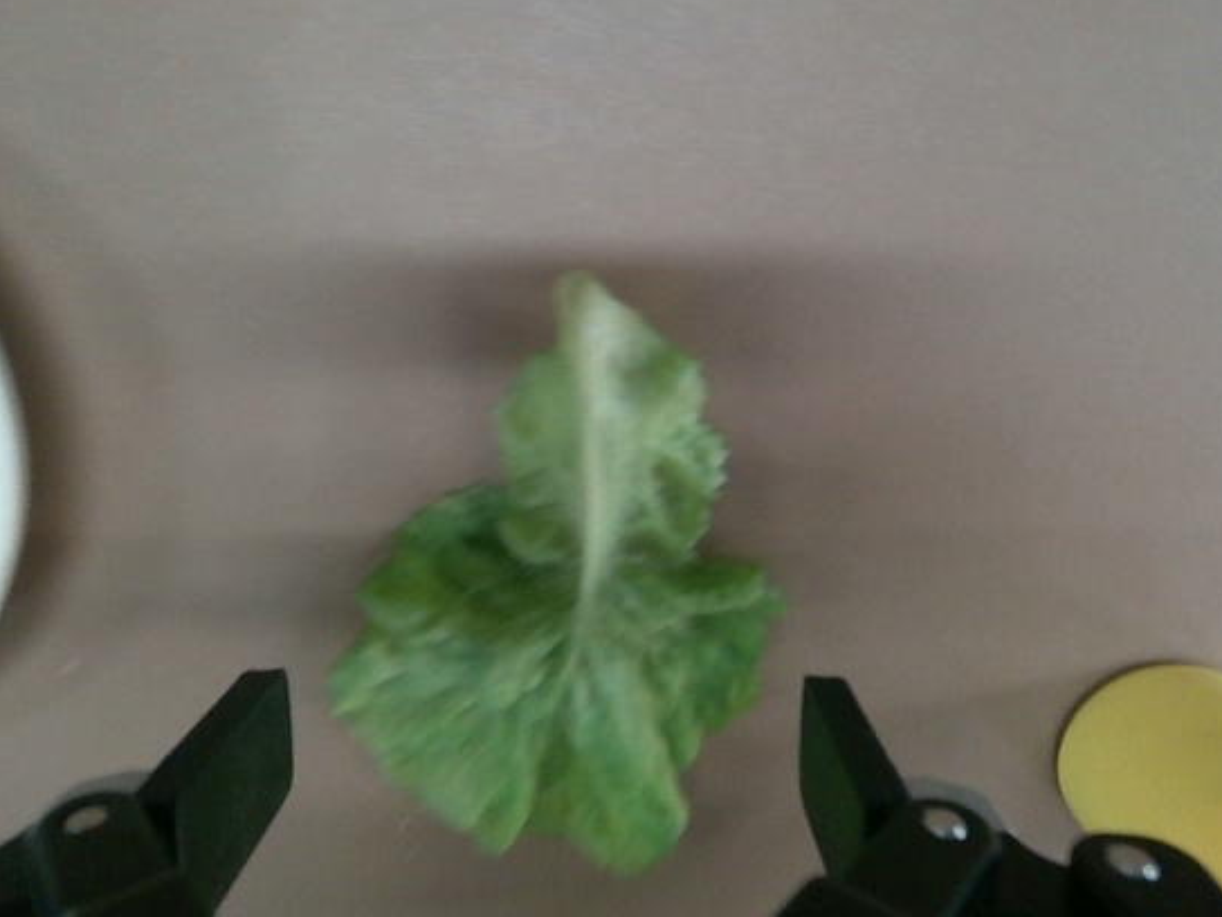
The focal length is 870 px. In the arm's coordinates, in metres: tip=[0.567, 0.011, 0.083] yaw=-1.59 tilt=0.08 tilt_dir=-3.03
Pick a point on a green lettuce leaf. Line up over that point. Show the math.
Green lettuce leaf: pixel (576, 601)
Where the gripper would land: (566, 546)
Error right in the picture: about 0.002 m
Error up in the picture: about -0.016 m
Picture right, in the arm's axes = (cos(yaw), sin(yaw)) = (cos(-1.59), sin(-1.59)) = (-0.019, -1.000)
Picture up, in the arm's axes = (-sin(yaw), cos(yaw)) = (1.000, -0.019)
Move = error right * picture right + error up * picture up = 0.002 * (-0.019, -1.000) + (-0.016) * (1.000, -0.019) = (-0.016, -0.002) m
Target = tip + move = (0.567, 0.011) + (-0.016, -0.002) = (0.551, 0.009) m
Distance to move = sqrt((-0.016)^2 + (-0.002)^2) = 0.016 m
Lined up already (within 0.02 m)? 0.016 < 0.02, so yes
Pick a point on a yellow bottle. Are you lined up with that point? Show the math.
Yellow bottle: pixel (1200, 760)
Where the gripper would land: (566, 546)
Error right in the picture: about 0.168 m
Error up in the picture: about -0.055 m
Picture right, in the arm's axes = (cos(yaw), sin(yaw)) = (cos(-1.59), sin(-1.59)) = (-0.019, -1.000)
Picture up, in the arm's axes = (-sin(yaw), cos(yaw)) = (1.000, -0.019)
Move = error right * picture right + error up * picture up = 0.168 * (-0.019, -1.000) + (-0.055) * (1.000, -0.019) = (-0.058, -0.167) m
Target = tip + move = (0.567, 0.011) + (-0.058, -0.167) = (0.509, -0.156) m
Distance to move = sqrt((-0.058)^2 + (-0.167)^2) = 0.177 m
Lined up (within 0.02 m)? 0.177 >= 0.02, so no
